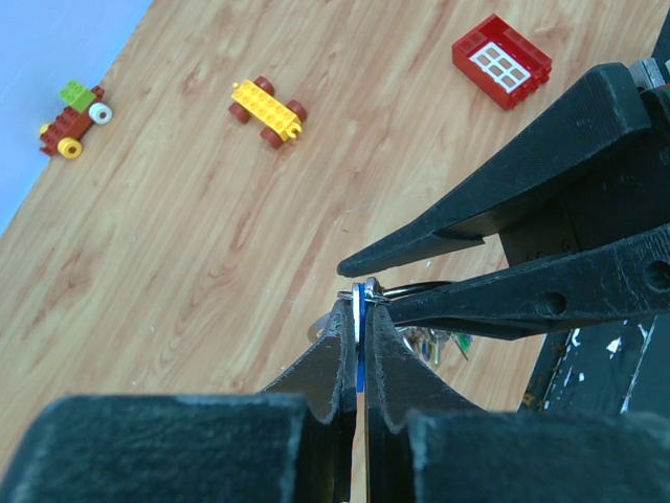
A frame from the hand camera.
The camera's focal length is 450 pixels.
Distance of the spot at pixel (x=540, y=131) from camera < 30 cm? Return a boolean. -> true
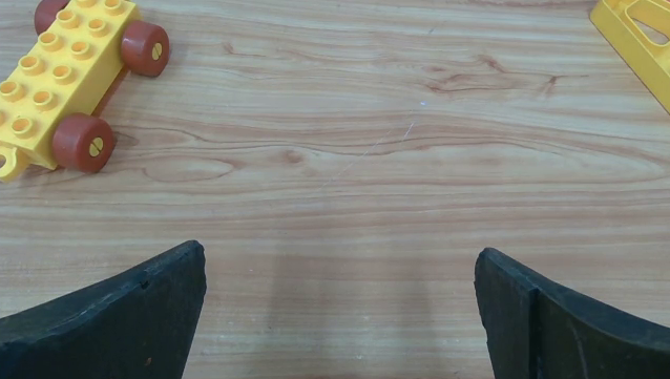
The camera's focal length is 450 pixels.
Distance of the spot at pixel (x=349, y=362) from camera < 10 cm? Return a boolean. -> false
